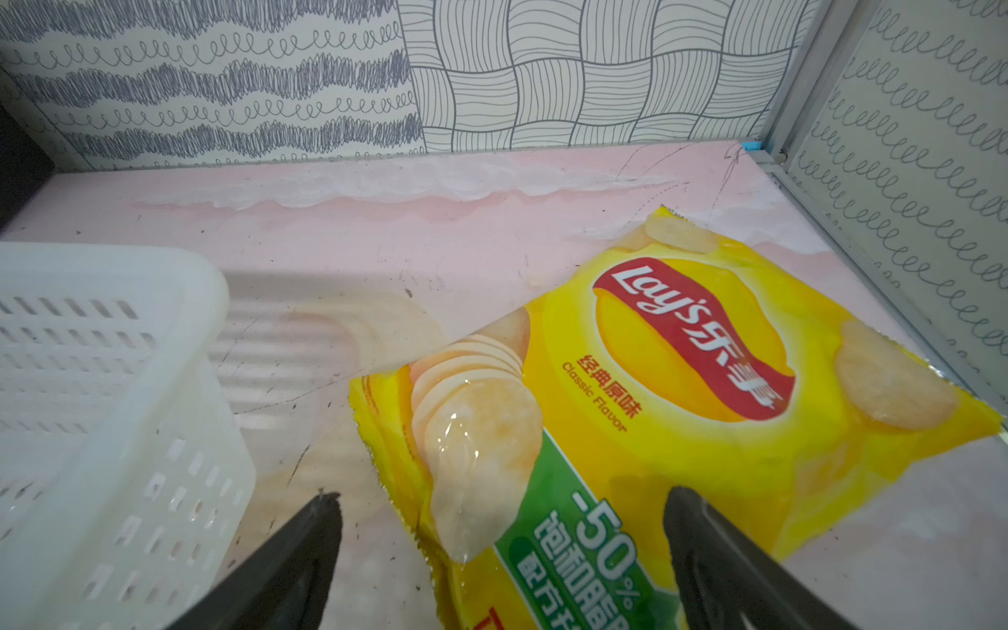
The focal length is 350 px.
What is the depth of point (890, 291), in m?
0.295
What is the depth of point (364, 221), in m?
0.309
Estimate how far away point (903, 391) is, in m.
0.134
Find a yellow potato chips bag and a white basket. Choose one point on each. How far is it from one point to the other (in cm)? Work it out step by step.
Yellow potato chips bag: pixel (684, 370), depth ≈ 12.6 cm
White basket: pixel (127, 475), depth ≈ 7.9 cm
Difference in the image plane ≈ 15.0 cm
Depth difference = 12.6 − 7.9 = 4.7 cm
Straight-line distance = √(difference in the image plane² + depth difference²) = √(15.0² + 4.7²) = 15.7 cm
